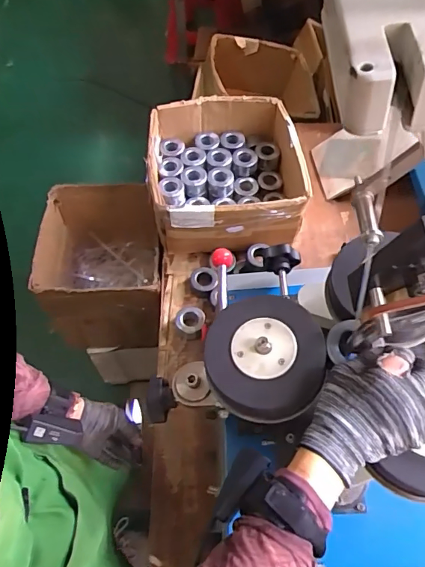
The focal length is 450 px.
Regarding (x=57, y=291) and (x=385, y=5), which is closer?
(x=385, y=5)

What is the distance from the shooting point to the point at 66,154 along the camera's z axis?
7.750 feet

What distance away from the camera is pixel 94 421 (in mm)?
626

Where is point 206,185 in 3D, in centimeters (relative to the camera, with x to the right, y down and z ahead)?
(-1.5, -23.1, 106.2)

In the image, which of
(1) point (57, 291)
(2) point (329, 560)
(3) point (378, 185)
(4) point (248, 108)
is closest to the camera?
(3) point (378, 185)

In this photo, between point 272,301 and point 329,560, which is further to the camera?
point 329,560

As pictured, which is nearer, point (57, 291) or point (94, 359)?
point (57, 291)

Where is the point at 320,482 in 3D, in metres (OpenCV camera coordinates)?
(0.094, 0.172, 0.393)

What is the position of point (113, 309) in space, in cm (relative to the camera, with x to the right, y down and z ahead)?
(-23.3, 6.1, 106.6)

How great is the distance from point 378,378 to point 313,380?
0.282ft

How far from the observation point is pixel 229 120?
1101 mm

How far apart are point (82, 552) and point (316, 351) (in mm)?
403

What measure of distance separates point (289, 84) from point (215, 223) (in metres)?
0.796

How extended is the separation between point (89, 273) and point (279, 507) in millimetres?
983

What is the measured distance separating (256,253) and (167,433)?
0.420m

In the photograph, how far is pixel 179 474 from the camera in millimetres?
820

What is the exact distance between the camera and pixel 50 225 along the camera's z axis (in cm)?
112.9

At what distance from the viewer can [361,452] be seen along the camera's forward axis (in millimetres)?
407

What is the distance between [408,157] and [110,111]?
228.3 centimetres

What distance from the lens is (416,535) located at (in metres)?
0.581

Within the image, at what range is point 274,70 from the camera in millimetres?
1475

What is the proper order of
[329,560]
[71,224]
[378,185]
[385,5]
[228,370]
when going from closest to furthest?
[385,5] → [378,185] → [228,370] → [329,560] → [71,224]

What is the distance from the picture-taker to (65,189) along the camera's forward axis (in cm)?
113.6
